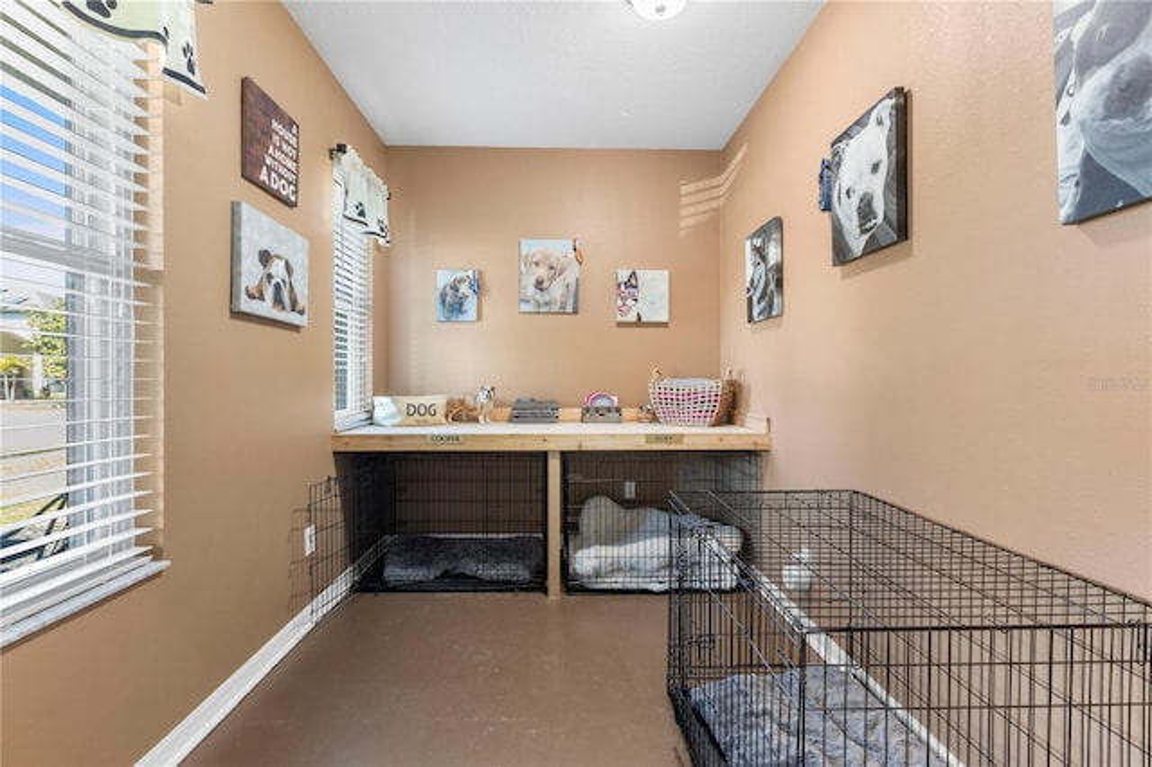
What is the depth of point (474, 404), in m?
3.357
